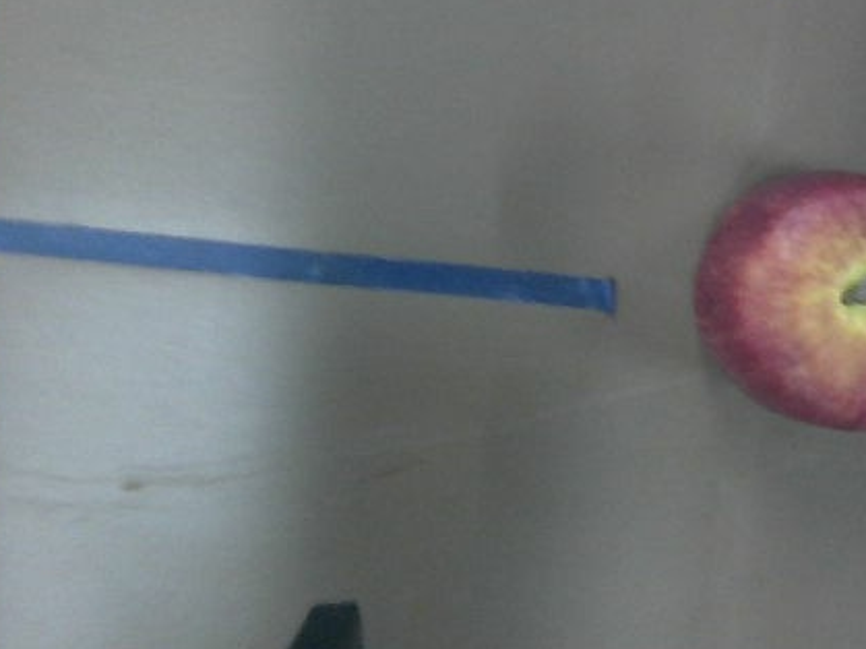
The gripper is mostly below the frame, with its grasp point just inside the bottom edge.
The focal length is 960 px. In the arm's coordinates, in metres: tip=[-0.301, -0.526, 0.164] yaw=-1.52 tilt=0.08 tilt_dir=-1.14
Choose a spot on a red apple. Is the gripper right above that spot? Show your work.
Red apple: at (842, 294)
Spot straight below the gripper: (582, 417)
Gap right in the picture ~ 0.062 m
Gap up in the picture ~ 0.045 m
Picture right, in the arm's axes = (cos(yaw), sin(yaw)) = (cos(-1.52), sin(-1.52)) = (0.051, -0.999)
Picture up, in the arm's axes = (-sin(yaw), cos(yaw)) = (0.999, 0.051)
Move = gap right * picture right + gap up * picture up = 0.062 * (0.051, -0.999) + 0.045 * (0.999, 0.051) = (0.048, -0.060) m
Goal = tip + move = (-0.301, -0.526) + (0.048, -0.060) = (-0.253, -0.586) m
Distance to move = sqrt(0.048**2 + (-0.060)**2) = 0.077 m
Lined up (within 0.02 m)? 0.077 >= 0.02, so no
